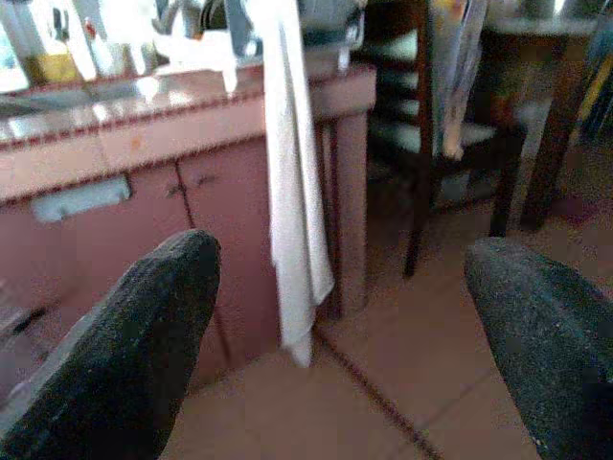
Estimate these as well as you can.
In the actual world, the spot at x=81, y=138 is how far from the spot at x=14, y=176? A rough figure will do.
I get 10 centimeters.

Could you estimate how far the spot at x=322, y=307 is from the camera? A rough figure will do.
110 centimeters, roughly.

So which is further, the spot at x=132, y=313 or the spot at x=452, y=132?
The spot at x=452, y=132, by depth.

The spot at x=269, y=444 vs the spot at x=81, y=138, which is nearer the lens?
Should be the spot at x=81, y=138.

Can you tell how far the spot at x=155, y=126 is from the camera? A rough figure will do.
That's 61 centimeters.

Can you estimate how far the spot at x=155, y=126 is from the spot at x=132, y=313? A rough figure will do.
They're about 61 centimeters apart.

Give the depth of the spot at x=14, y=176 relative to the camera. A rough figure will do.
The spot at x=14, y=176 sits about 54 centimeters away.

What is the Euclidean distance between the spot at x=269, y=444 and the spot at x=452, y=132? A rough figure will do.
approx 89 centimeters

